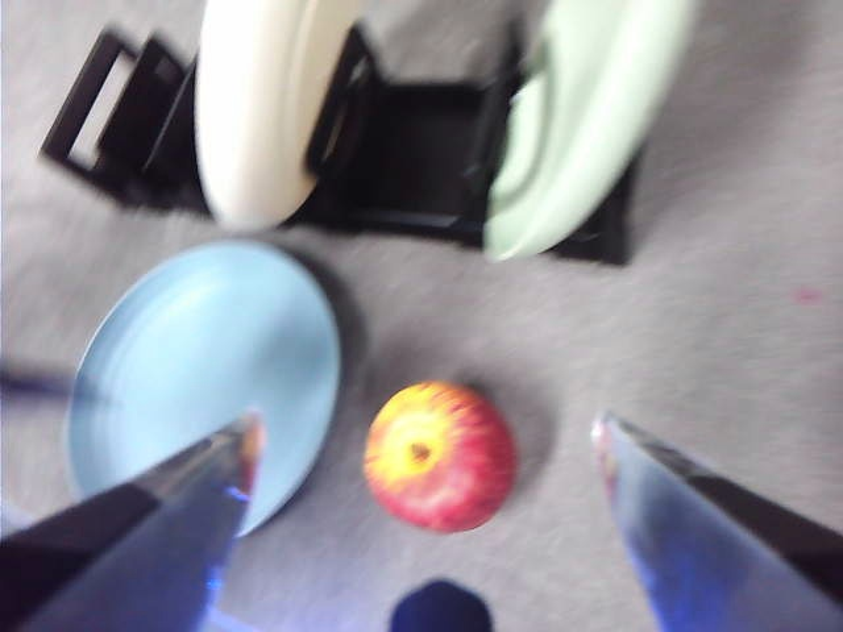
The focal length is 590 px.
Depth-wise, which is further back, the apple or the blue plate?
The blue plate.
